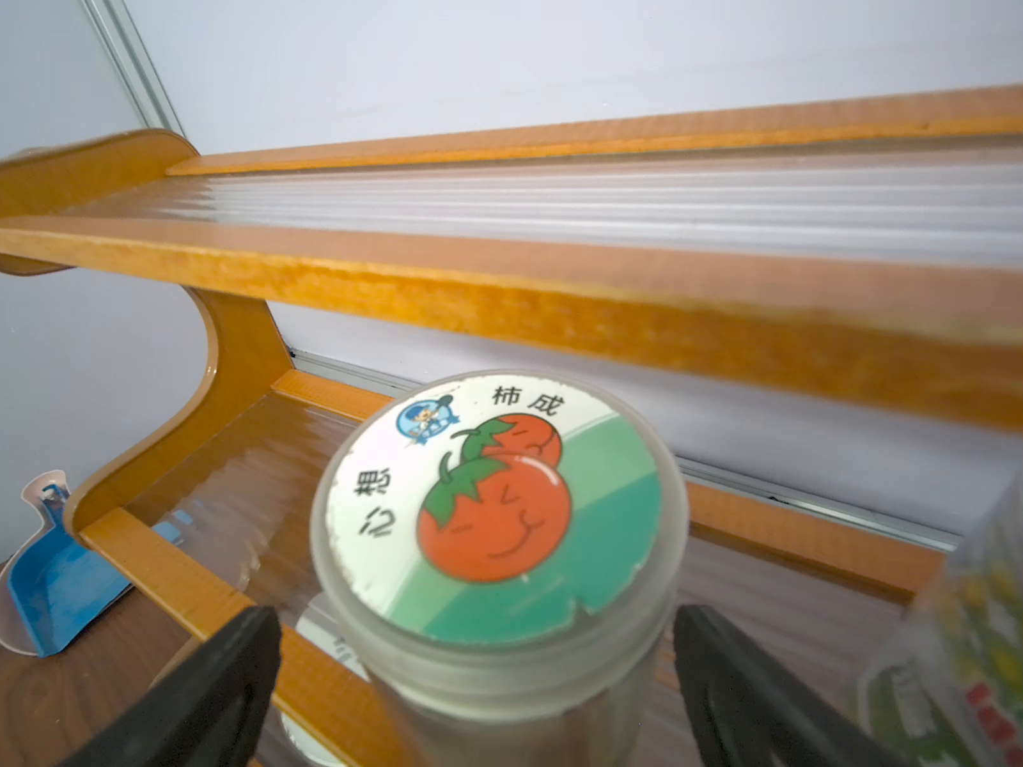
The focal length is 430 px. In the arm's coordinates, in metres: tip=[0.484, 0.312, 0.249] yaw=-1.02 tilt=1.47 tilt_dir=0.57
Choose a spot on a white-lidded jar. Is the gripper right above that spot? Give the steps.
White-lidded jar: at (500, 515)
Where the gripper would land: (459, 631)
Offset right in the picture: about 0.012 m
Offset up in the picture: about 0.014 m
Picture right, in the arm's axes = (cos(yaw), sin(yaw)) = (cos(-1.02), sin(-1.02)) = (0.523, -0.852)
Picture up, in the arm's axes = (-sin(yaw), cos(yaw)) = (0.852, 0.523)
Move = offset right * picture right + offset up * picture up = 0.012 * (0.523, -0.852) + 0.014 * (0.852, 0.523) = (0.018, -0.003) m
Goal = tip + move = (0.484, 0.312) + (0.018, -0.003) = (0.502, 0.309) m
Distance to move = sqrt(0.018^2 + (-0.003)^2) = 0.018 m
Lined up (within 0.02 m)? 0.018 < 0.02, so yes
